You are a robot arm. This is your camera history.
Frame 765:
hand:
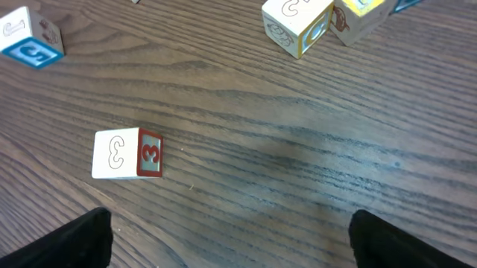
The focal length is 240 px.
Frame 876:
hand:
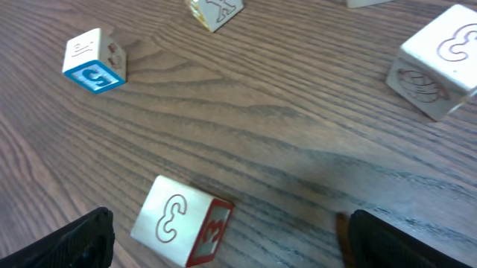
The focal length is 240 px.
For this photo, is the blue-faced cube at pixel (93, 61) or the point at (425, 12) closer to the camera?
point at (425, 12)
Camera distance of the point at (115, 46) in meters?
0.183
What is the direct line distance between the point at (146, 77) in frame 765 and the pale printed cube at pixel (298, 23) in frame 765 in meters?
0.117
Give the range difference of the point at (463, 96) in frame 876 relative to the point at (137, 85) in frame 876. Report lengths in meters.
-0.091
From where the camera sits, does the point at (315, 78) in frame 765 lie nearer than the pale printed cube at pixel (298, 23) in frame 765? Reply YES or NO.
NO
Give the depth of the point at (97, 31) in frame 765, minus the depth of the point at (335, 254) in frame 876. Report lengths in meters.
0.101
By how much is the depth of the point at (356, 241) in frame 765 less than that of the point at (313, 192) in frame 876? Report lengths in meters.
0.026
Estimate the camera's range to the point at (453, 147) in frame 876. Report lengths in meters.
0.106
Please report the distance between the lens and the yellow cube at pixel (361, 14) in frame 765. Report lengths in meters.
0.130
